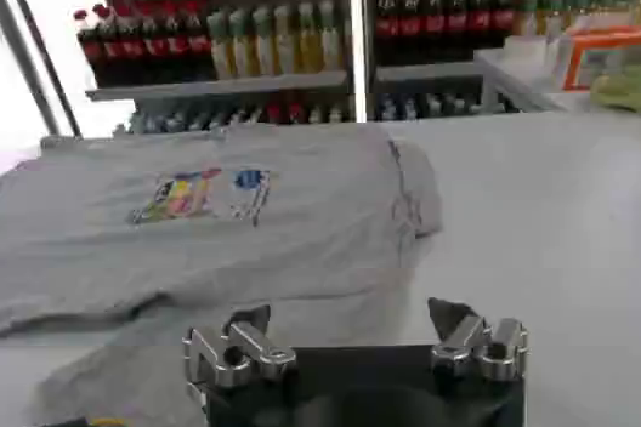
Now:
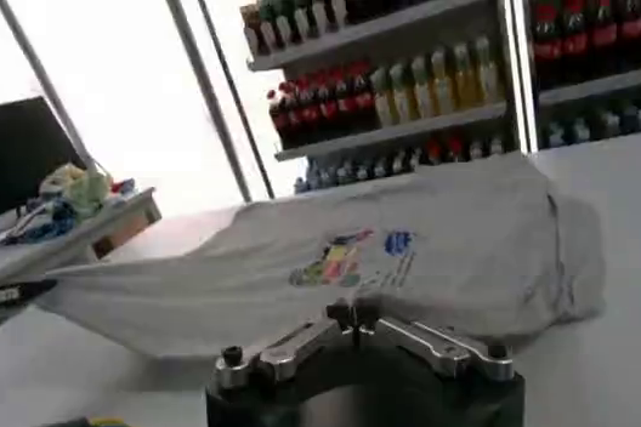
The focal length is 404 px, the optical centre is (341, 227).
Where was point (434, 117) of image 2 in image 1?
[275, 76]
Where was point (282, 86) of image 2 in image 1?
[96, 8]
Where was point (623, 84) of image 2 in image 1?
[445, 73]
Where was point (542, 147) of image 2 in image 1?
[376, 120]
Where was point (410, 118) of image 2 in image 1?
[250, 73]
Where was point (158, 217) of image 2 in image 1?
out of view
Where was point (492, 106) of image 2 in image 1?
[333, 74]
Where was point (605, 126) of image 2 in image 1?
[429, 109]
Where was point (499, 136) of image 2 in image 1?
[338, 106]
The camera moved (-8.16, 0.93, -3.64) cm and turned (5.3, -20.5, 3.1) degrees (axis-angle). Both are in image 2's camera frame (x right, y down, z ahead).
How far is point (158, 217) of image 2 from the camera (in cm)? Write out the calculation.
In image 1: out of view, so can't triangulate
Depth: about 151.3 cm
